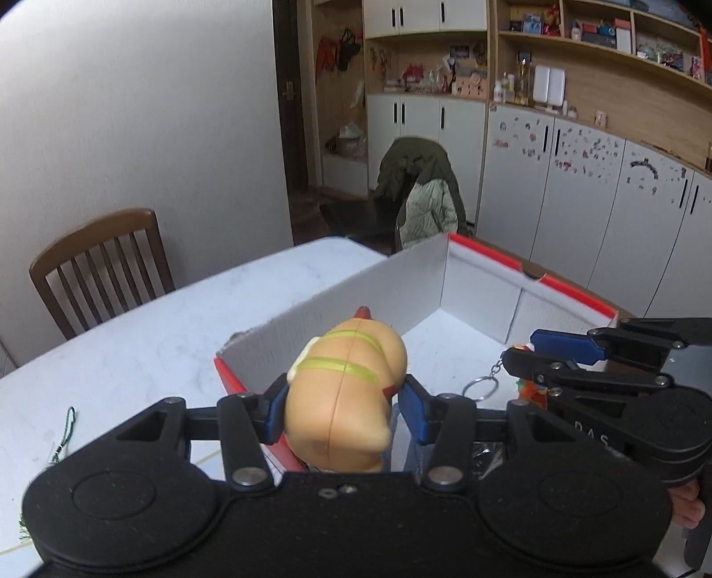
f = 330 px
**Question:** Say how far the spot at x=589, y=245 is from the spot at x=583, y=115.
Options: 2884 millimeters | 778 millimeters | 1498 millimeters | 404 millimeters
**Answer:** 778 millimeters

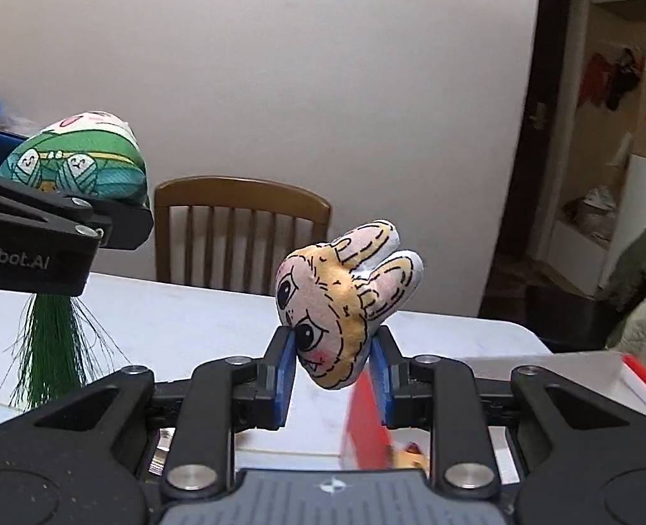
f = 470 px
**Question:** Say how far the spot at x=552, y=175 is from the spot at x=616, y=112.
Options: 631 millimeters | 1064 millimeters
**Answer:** 631 millimeters

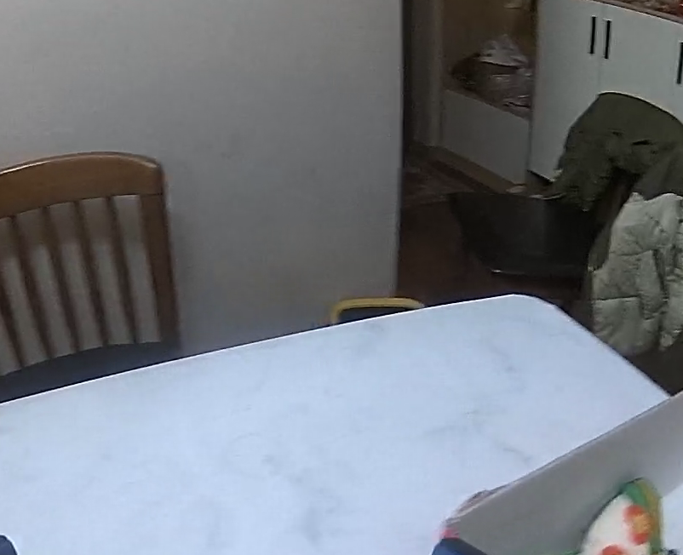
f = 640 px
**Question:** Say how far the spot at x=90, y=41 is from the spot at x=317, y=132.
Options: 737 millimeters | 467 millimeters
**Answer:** 467 millimeters

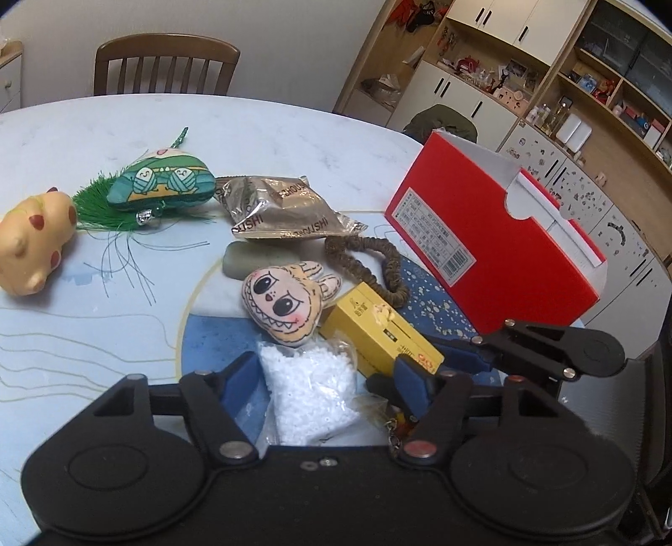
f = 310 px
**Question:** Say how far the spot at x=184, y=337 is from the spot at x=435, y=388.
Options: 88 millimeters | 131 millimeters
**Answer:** 131 millimeters

